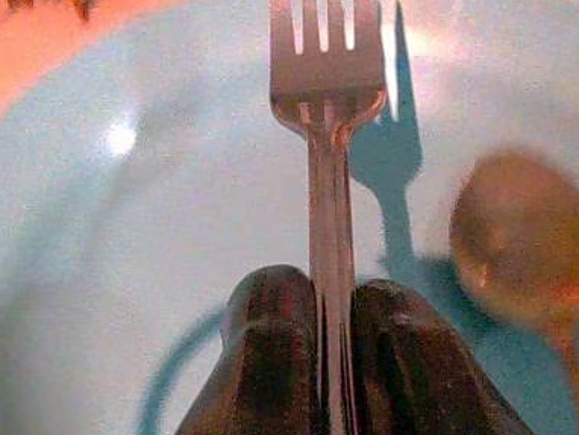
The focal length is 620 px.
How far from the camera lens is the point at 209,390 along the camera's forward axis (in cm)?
7.3

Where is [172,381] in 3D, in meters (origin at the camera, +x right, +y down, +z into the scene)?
(-0.027, 0.037, 0.137)

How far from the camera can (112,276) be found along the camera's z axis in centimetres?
15.5

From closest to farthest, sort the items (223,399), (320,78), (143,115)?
(223,399) → (320,78) → (143,115)

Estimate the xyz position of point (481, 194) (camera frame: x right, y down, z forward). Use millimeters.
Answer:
(45, -5, 147)

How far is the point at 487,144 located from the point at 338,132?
48 millimetres

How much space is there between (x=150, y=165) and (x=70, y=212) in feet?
0.081

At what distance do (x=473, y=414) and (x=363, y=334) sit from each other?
0.021 metres

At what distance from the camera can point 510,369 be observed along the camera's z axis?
122mm

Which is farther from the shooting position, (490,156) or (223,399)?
(490,156)

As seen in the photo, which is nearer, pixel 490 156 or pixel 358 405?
pixel 358 405

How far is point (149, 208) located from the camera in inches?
6.47

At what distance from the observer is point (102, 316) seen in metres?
0.149

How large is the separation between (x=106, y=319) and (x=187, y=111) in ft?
0.200

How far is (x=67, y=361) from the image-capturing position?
0.463 feet

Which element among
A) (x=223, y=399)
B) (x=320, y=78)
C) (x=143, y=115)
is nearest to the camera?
(x=223, y=399)

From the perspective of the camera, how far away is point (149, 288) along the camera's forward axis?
153 millimetres

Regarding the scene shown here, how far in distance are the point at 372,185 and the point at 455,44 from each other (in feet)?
0.142

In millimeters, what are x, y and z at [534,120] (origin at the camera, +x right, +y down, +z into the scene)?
(58, -23, 149)

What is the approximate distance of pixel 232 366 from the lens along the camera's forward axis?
0.241 ft

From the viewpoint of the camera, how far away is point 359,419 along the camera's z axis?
0.249 feet

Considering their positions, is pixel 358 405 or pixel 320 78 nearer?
pixel 358 405

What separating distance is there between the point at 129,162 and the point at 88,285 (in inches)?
1.41
